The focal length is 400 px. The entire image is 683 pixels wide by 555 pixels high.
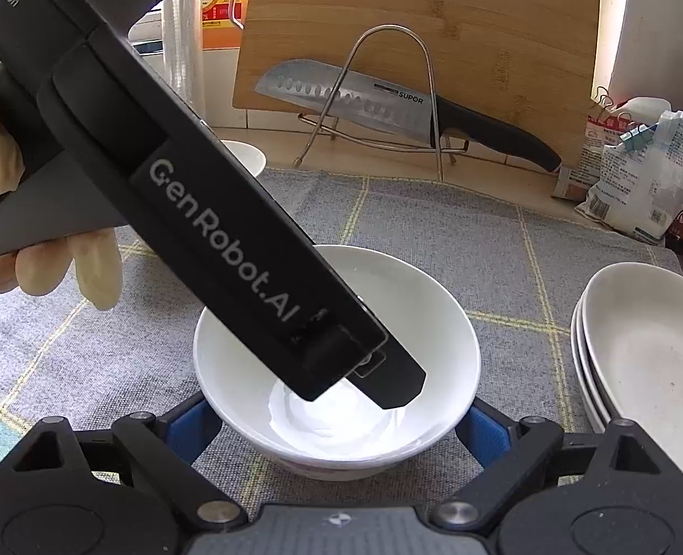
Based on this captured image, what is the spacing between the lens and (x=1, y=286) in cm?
9.9

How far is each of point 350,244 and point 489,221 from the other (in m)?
0.132

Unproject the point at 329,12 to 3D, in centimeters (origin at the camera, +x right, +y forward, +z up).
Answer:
(-1.1, 33.4, 25.9)

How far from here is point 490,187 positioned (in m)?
0.396

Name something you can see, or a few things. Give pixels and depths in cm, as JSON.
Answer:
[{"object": "wooden board", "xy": [419, 9], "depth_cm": 32.0}, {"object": "knife", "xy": [397, 106], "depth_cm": 34.8}]

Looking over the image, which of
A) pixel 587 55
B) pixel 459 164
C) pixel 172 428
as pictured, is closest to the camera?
pixel 172 428

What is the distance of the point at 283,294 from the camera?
0.068 metres

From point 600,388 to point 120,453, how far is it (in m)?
0.183

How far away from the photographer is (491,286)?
0.874 feet

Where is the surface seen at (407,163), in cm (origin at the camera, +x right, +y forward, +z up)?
(7.0, 41.8, 12.3)

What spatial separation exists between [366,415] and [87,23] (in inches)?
6.05

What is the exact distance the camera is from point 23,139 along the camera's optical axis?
82 millimetres

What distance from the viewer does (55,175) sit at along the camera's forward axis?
0.293 ft

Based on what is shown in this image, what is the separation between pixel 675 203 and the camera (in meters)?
0.301

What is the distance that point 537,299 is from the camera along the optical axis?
25.9 cm

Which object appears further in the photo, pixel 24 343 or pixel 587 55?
pixel 587 55
